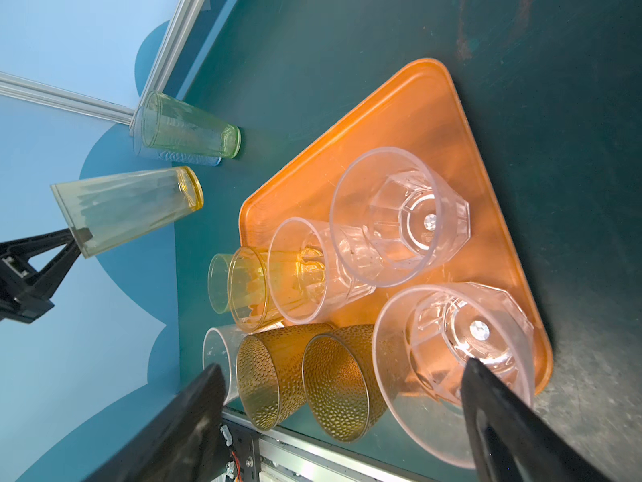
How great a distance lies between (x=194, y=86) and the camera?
2.298 ft

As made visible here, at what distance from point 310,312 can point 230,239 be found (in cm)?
33.6

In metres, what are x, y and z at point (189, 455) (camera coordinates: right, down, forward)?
(-0.037, 0.056, 0.083)

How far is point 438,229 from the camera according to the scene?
0.475 ft

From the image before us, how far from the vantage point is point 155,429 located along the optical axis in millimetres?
71

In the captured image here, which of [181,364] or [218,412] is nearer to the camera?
[218,412]

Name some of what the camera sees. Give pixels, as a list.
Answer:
- tall yellow glass (128, 209)

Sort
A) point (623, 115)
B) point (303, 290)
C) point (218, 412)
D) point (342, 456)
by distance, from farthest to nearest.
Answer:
1. point (342, 456)
2. point (303, 290)
3. point (623, 115)
4. point (218, 412)

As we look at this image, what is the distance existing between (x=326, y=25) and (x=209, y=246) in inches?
18.07

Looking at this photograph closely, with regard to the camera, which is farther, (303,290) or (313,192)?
(313,192)

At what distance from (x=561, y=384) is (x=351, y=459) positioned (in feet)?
0.745

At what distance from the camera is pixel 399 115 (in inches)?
10.28

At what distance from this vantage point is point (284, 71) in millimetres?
409

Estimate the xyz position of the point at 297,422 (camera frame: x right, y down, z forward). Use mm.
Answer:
(-30, 226, 383)

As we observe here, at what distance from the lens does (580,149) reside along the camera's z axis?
16.5cm

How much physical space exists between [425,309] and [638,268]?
0.123 metres

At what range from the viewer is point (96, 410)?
0.656 metres

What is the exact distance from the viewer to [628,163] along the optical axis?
150mm
